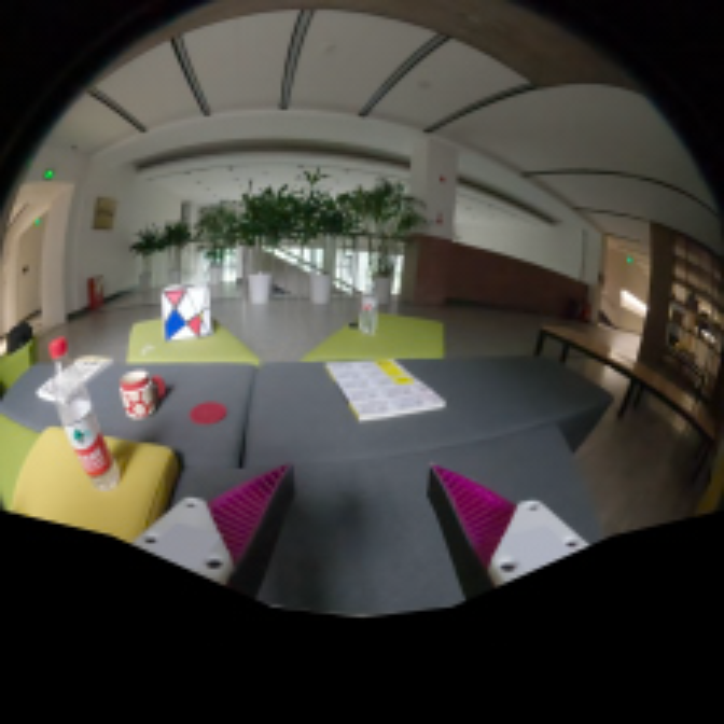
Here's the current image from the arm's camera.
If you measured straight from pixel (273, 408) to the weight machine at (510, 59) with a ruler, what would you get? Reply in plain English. There isn't a weight machine in this view.
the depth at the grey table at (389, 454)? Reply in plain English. The grey table at (389, 454) sits about 52.1 centimeters away.
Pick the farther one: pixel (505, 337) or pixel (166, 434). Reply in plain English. Looks like pixel (505, 337).
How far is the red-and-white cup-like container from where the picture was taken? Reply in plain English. I'd estimate 47.0 centimeters.
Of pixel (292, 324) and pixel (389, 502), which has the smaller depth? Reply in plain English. I'd say pixel (389, 502).
